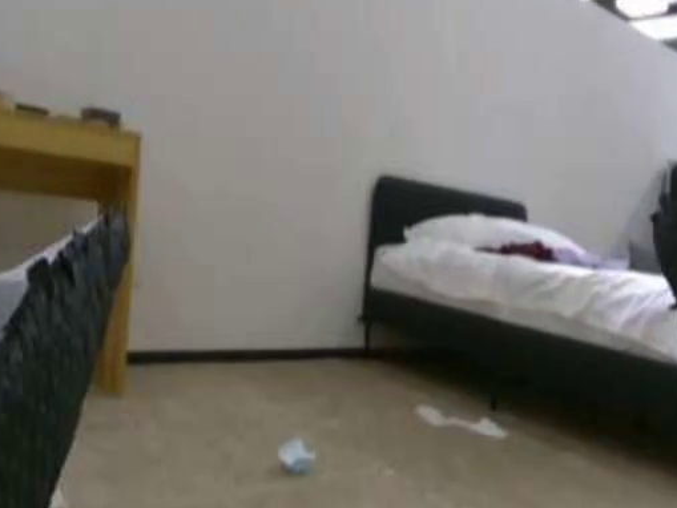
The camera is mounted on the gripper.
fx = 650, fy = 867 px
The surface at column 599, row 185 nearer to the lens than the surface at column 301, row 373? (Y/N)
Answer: N
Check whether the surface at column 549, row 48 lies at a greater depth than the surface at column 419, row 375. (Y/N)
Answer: Y
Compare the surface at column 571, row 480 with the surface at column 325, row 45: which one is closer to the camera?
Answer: The surface at column 571, row 480 sits closer.
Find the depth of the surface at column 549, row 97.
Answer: I'd say 4.72 m.
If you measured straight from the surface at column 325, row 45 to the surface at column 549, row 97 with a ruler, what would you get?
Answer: Looks like 2.01 m.
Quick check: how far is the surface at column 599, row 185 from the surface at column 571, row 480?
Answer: Somewhere around 3.35 m.
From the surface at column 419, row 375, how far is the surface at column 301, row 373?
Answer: My estimate is 0.68 m.
